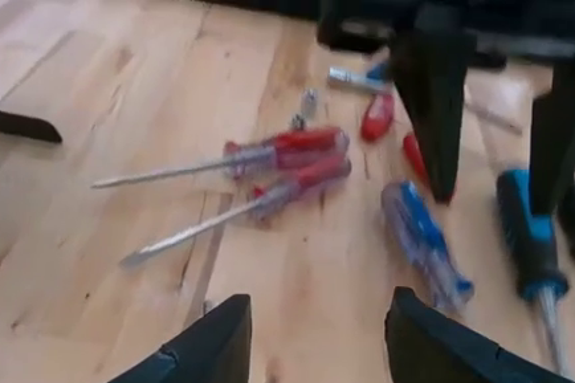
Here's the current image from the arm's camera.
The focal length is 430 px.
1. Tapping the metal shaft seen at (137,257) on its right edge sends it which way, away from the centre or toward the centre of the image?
Away from the centre
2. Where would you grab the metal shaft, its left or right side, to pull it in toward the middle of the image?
Right
